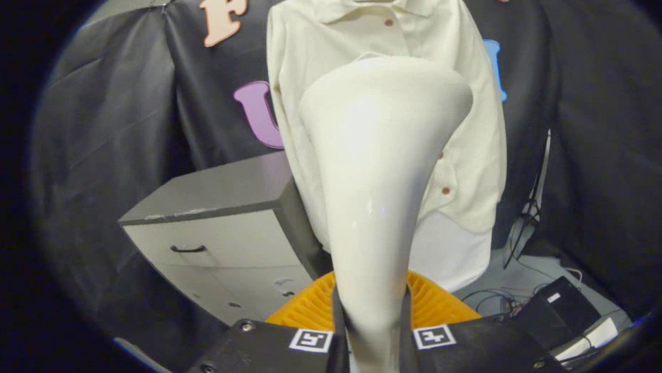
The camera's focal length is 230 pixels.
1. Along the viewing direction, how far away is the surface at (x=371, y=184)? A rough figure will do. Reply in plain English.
Looking through the camera, the surface at (x=371, y=184) is about 96 mm away.
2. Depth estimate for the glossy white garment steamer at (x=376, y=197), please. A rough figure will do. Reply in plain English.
The glossy white garment steamer at (x=376, y=197) is at a depth of 95 mm.
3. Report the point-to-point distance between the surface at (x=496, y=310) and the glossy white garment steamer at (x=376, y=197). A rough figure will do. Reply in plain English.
The vector from the surface at (x=496, y=310) to the glossy white garment steamer at (x=376, y=197) has a length of 1306 mm.
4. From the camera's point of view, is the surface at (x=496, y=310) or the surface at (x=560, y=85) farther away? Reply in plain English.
Given the surface at (x=560, y=85) and the surface at (x=496, y=310), the farther one from the lens is the surface at (x=496, y=310).
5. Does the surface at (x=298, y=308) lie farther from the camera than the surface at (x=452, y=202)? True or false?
false
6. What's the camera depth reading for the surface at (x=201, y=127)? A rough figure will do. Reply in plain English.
As far as I can tell, the surface at (x=201, y=127) is 704 mm from the camera.
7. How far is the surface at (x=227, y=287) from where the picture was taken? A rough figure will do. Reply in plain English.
Relative to the camera, the surface at (x=227, y=287) sits at a depth of 485 mm.
